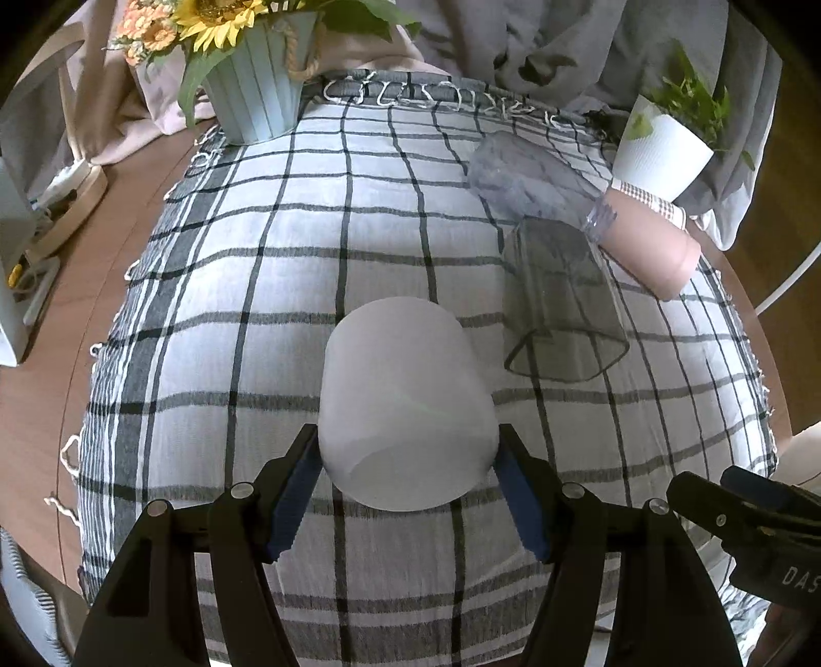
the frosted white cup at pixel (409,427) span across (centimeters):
5.5
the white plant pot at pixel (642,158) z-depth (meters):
0.294
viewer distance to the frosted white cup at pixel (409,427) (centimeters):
8.5
